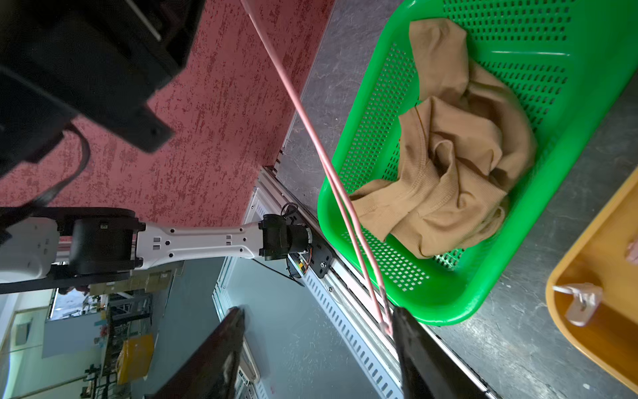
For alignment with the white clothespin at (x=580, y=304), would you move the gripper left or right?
Right, as far as I can tell.
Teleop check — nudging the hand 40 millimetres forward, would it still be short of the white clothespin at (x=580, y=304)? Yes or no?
yes
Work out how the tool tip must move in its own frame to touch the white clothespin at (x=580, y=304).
Shift 256 millimetres right, 97 millimetres down and 89 millimetres forward.
